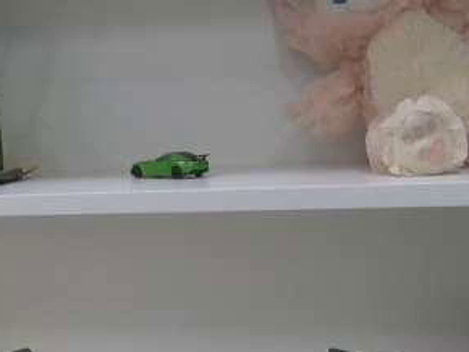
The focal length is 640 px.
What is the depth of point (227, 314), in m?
0.768
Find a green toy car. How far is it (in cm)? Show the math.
Pixel: (169, 165)
Edges: (131, 166), (209, 163)
Size in pixels = √((209 - 131)² + (166 - 163)²) = 78 px
Physical size ≈ 7.9 cm
Depth = focal length × physical size / size in pixels = 640 × 7.9 / 78 = 64.8 cm
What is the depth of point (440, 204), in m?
0.473
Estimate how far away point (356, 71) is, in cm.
62.5
